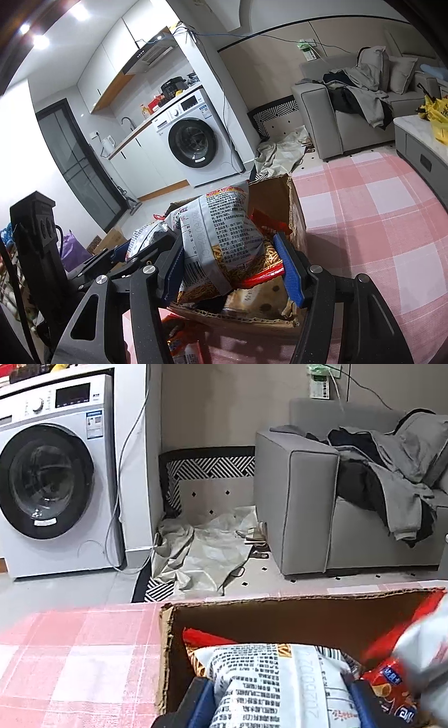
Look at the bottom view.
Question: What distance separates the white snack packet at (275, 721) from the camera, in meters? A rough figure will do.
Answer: Depth: 0.09 m.

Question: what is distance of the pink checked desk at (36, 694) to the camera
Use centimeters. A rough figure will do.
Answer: I'd say 30 cm.

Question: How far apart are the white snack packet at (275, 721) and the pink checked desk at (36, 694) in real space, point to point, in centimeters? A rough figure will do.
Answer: 32 cm

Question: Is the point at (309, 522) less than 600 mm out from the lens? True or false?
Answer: false

